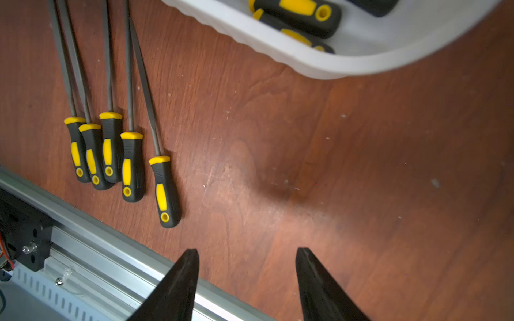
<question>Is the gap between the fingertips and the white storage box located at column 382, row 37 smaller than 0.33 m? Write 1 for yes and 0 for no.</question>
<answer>1</answer>
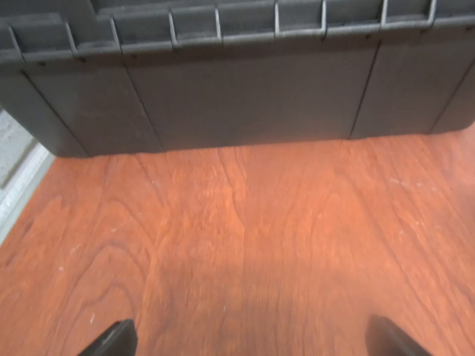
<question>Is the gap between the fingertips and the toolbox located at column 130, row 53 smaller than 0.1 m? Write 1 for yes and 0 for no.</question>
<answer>0</answer>
